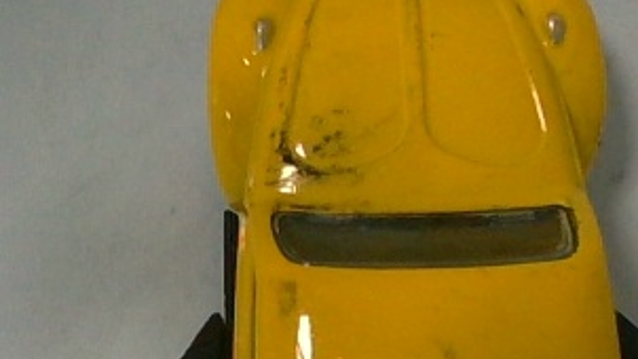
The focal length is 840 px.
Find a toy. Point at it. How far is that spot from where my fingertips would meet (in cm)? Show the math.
Where the fingertips would meet: at (370, 334), depth ≈ 10.0 cm
Toy: at (410, 102), depth ≈ 9.0 cm
Forward = object depth − fingertip depth = 9.0 − 10.0 = -1.0 cm
Right of the fingertips ≈ 0.3 cm
Down from the fingertips ≈ -2.7 cm
Straight-line distance = √(forward² + right² + down²) = √((-1.0)² + 0.3² + (-2.7)²) = 2.9 cm
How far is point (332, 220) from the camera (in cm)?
8.6
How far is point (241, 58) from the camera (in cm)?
9.6
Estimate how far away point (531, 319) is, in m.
0.079
